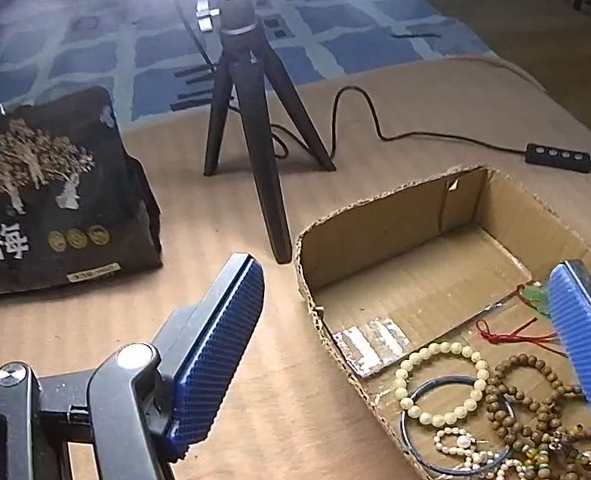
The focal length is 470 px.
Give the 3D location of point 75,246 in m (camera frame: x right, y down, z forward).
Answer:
(-0.171, 0.013, 0.333)

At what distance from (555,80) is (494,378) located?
3.988ft

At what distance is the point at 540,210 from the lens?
296mm

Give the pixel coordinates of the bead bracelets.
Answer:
[520, 429]

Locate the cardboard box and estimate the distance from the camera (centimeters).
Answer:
(392, 210), 32.2 centimeters

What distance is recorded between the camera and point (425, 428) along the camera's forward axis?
261 mm

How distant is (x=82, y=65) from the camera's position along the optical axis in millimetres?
654

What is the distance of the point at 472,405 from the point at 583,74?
4.365ft

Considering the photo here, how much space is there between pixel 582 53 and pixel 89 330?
5.235 feet

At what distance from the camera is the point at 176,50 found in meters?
0.674

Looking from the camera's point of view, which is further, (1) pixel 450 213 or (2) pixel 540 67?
(2) pixel 540 67

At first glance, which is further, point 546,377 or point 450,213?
point 450,213

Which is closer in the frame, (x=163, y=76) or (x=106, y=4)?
(x=163, y=76)

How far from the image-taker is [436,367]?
11.34 inches

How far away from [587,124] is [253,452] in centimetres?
114.0

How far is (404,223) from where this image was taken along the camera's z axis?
0.335 metres

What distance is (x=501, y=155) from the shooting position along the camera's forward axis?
1.415 ft

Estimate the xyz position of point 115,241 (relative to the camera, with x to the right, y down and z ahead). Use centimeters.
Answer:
(-13.7, 0.6, 33.7)

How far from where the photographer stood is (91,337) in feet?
1.078
